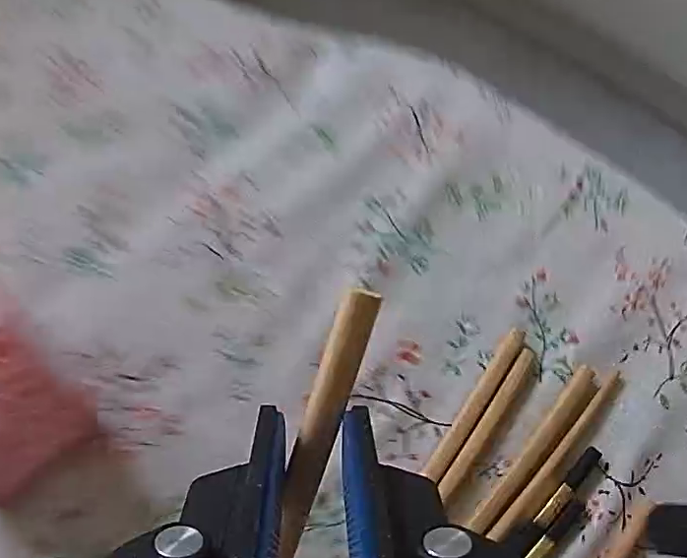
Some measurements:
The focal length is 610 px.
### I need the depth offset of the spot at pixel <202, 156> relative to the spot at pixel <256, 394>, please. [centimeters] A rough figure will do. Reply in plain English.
Depth-wise, the spot at pixel <202, 156> exceeds the spot at pixel <256, 394> by 7 cm.

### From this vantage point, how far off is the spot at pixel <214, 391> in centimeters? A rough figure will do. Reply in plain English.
From the look of it, the spot at pixel <214, 391> is 24 cm from the camera.

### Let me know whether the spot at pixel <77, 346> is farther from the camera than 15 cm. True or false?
true

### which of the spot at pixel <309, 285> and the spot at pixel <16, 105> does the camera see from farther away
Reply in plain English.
As for the spot at pixel <309, 285> and the spot at pixel <16, 105>, the farther away is the spot at pixel <16, 105>.

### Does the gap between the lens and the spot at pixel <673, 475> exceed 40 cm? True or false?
false

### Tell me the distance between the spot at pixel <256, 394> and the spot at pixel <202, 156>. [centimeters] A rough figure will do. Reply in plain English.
The 3D distance between the spot at pixel <256, 394> and the spot at pixel <202, 156> comes to 13 cm.

